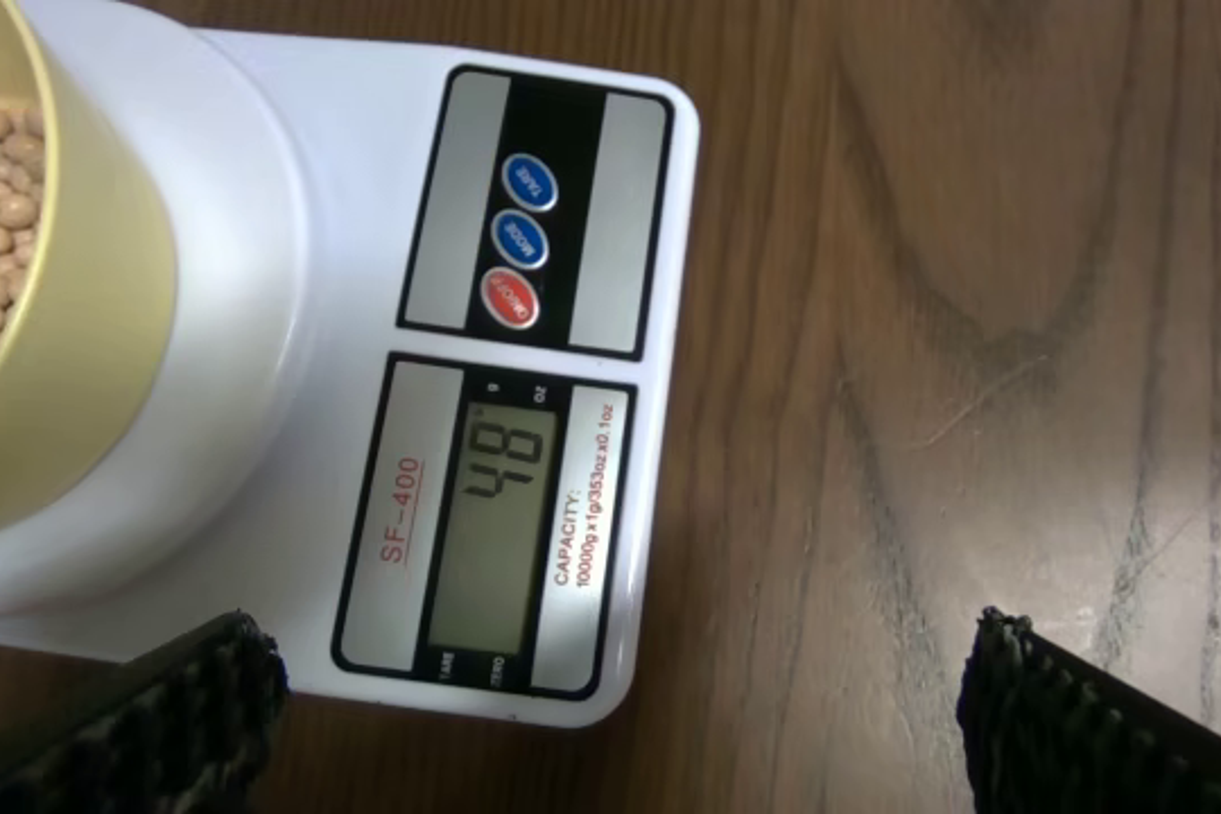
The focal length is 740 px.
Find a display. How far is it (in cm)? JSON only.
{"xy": [503, 462], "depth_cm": 16.0}
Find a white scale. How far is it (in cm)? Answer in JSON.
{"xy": [374, 482], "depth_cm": 15.8}
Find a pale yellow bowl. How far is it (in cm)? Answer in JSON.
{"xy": [46, 414], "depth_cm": 11.5}
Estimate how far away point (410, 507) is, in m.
0.157
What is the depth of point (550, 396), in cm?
16.4
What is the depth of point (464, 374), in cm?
16.3
